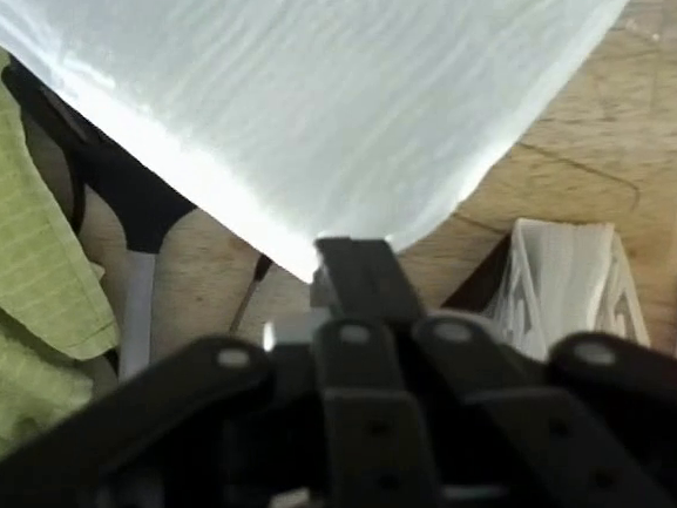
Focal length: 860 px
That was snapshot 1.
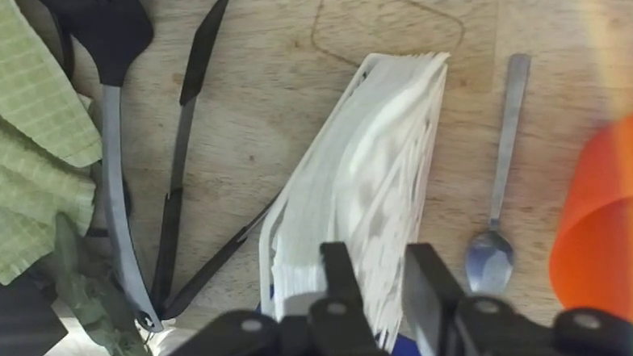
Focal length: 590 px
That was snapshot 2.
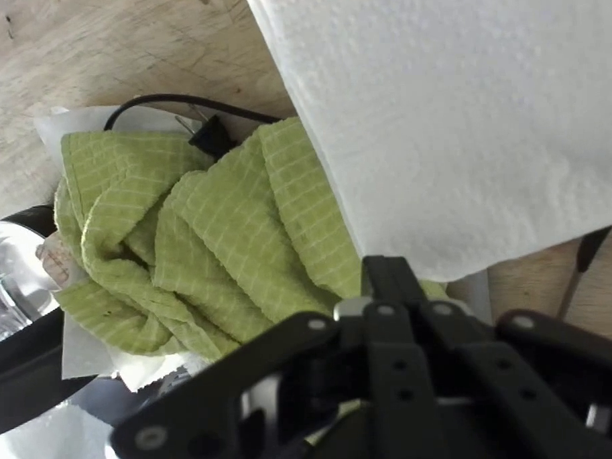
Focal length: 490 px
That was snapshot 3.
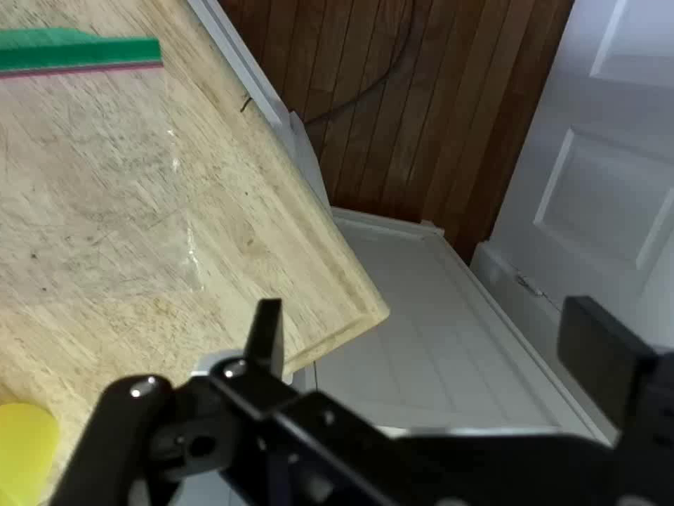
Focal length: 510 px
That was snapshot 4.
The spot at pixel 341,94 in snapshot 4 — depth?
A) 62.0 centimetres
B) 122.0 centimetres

B) 122.0 centimetres

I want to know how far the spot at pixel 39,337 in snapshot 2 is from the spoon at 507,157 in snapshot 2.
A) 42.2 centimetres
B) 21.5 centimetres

A) 42.2 centimetres

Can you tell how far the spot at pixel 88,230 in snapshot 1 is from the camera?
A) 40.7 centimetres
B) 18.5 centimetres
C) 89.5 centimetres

A) 40.7 centimetres

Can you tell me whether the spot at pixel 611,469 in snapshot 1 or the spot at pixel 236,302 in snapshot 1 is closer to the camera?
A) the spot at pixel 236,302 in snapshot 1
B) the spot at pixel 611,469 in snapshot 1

B) the spot at pixel 611,469 in snapshot 1

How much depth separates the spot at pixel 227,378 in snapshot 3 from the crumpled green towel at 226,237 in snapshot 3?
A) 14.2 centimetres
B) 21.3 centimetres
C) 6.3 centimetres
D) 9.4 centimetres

B) 21.3 centimetres

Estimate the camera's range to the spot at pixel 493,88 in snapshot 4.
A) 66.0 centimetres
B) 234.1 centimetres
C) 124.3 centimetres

C) 124.3 centimetres

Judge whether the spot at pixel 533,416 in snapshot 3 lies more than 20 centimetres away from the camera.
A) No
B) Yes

A) No

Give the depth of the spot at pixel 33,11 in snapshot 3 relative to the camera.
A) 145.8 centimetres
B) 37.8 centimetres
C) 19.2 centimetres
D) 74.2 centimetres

B) 37.8 centimetres

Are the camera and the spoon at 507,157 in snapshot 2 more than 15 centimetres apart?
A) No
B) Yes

B) Yes

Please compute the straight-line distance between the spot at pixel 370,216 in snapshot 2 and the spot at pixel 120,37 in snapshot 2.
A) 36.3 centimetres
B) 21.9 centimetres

B) 21.9 centimetres

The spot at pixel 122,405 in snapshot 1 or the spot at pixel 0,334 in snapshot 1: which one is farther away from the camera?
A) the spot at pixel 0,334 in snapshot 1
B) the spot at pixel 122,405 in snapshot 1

A) the spot at pixel 0,334 in snapshot 1

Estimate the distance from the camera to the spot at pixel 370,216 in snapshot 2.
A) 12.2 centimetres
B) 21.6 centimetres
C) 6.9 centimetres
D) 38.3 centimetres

B) 21.6 centimetres

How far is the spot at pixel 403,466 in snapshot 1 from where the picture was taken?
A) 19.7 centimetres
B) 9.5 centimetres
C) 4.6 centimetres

B) 9.5 centimetres

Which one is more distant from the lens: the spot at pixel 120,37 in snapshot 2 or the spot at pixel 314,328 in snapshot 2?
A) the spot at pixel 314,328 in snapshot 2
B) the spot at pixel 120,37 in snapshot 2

B) the spot at pixel 120,37 in snapshot 2

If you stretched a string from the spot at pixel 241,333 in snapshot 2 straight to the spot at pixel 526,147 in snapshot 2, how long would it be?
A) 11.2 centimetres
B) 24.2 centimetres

B) 24.2 centimetres

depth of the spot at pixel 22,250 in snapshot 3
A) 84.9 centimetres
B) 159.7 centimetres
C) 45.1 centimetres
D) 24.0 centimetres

C) 45.1 centimetres

